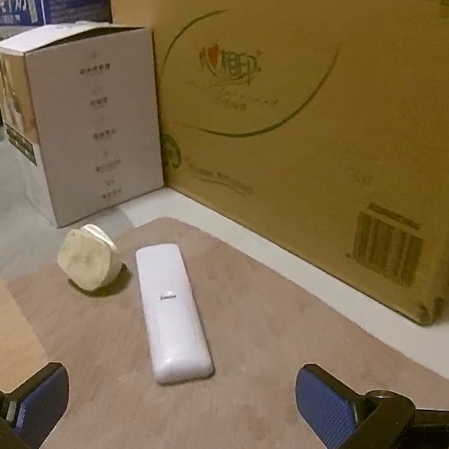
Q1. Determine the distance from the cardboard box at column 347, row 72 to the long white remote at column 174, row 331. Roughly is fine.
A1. Straight line: 0.21 m.

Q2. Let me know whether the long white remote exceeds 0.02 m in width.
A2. Yes.

